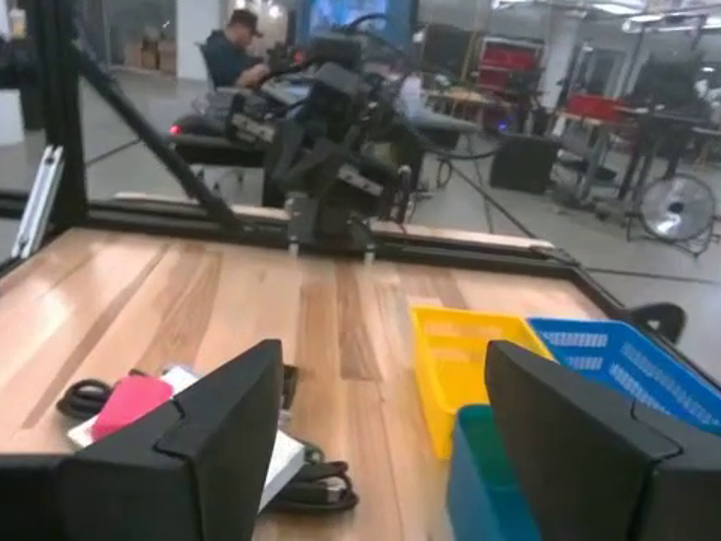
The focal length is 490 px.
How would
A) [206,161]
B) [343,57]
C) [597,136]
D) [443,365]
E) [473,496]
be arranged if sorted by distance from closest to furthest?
[473,496] < [443,365] < [343,57] < [206,161] < [597,136]

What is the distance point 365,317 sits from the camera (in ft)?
1.798

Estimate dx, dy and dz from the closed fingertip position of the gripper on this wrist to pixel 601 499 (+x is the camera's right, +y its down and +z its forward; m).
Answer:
(0.028, 0.013, -0.040)

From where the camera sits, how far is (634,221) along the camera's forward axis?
4121 millimetres

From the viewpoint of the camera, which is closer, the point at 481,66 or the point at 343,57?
the point at 343,57

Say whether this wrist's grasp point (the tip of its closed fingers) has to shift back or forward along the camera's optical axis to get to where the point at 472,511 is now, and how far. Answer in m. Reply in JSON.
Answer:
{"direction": "forward", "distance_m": 0.162}

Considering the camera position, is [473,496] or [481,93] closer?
[473,496]

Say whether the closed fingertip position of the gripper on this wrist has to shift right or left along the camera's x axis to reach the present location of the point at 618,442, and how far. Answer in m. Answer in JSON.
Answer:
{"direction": "right", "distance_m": 0.028}

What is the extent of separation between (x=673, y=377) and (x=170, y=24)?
428.9cm

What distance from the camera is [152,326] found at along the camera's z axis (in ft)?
1.530

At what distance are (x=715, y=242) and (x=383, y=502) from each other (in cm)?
494.6

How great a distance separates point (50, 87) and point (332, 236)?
0.398m

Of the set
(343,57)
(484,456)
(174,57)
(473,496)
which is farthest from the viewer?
(174,57)

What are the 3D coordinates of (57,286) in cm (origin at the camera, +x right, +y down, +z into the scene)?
(-32.3, 1.7, 50.5)

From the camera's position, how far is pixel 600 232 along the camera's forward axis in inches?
161.84

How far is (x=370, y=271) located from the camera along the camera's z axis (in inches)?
26.37

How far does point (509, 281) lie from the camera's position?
0.712m

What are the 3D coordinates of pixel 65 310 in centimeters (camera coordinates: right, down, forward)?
(-29.1, 3.9, 46.6)

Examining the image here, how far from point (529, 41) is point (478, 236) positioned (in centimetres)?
383.9

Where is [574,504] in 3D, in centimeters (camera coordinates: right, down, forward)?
(3.3, 3.6, 7.6)

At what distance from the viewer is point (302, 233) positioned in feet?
2.240

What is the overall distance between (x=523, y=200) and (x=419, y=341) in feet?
14.475

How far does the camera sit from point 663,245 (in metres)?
4.059

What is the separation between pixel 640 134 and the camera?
416.9 cm

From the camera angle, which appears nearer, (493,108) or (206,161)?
(206,161)

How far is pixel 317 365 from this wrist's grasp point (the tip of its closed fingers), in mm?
353

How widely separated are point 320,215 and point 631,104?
4312 mm
